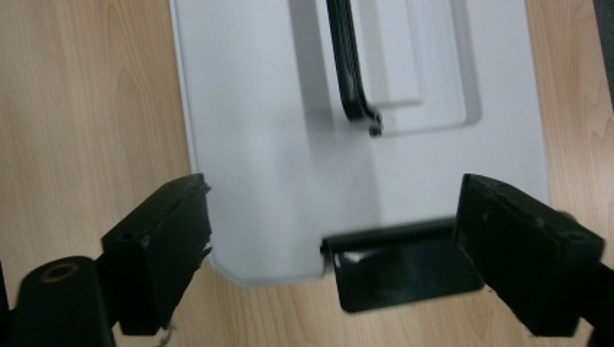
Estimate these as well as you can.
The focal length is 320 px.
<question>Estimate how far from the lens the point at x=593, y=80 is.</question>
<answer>about 320 mm</answer>
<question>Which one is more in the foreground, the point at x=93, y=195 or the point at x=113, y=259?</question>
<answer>the point at x=113, y=259</answer>
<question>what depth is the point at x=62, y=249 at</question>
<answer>about 272 mm</answer>
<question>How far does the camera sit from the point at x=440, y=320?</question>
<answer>about 301 mm</answer>
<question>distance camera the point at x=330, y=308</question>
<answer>about 292 mm</answer>
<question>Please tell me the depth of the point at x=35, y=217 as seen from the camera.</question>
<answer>about 270 mm</answer>
